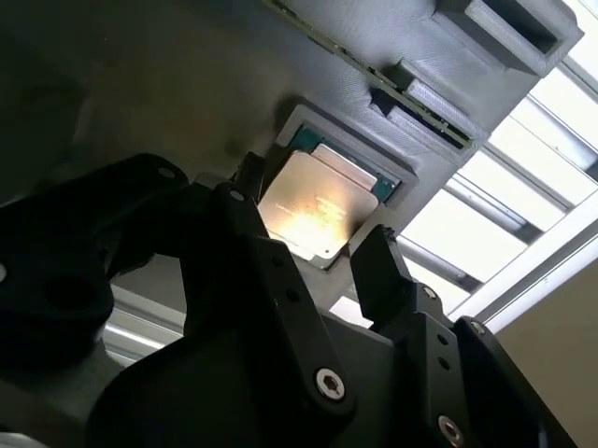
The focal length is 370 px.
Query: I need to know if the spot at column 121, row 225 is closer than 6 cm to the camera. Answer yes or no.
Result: No
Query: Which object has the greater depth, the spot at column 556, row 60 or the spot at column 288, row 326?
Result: spot at column 556, row 60
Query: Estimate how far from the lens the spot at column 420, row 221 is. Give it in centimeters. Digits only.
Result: 18.0
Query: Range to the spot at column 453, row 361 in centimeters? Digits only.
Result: 8.7
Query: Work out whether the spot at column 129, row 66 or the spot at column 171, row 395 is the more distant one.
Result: spot at column 129, row 66
